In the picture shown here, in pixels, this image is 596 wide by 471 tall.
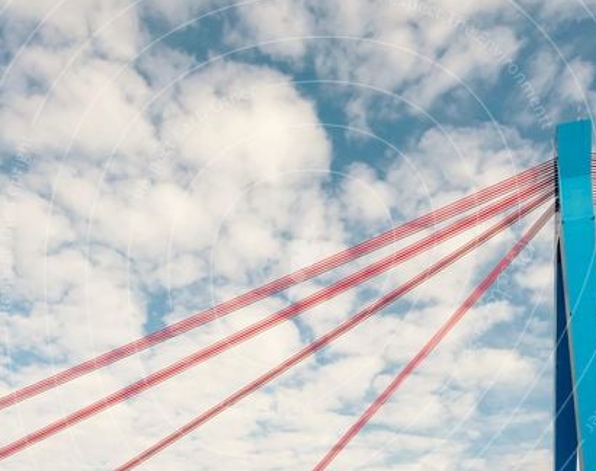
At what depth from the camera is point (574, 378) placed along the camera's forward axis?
3196 cm

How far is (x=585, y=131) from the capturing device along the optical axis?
3424 cm

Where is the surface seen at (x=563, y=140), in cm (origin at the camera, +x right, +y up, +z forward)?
(1238, 437, 3450)

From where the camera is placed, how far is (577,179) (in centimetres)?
3438

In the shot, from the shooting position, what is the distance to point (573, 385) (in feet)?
109

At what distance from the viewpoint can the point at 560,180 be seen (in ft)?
113

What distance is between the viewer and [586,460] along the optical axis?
31.3 m

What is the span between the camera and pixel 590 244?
112 ft

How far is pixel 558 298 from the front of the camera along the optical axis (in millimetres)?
36995

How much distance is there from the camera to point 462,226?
129ft
